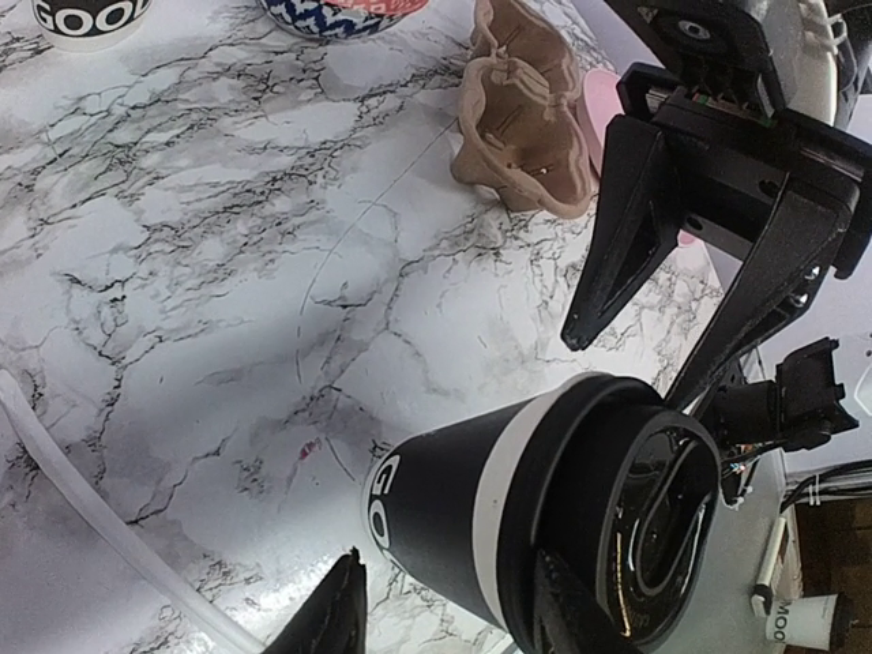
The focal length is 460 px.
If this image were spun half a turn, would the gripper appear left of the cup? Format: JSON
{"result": "yes"}
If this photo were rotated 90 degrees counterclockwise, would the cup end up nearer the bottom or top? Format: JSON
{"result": "bottom"}
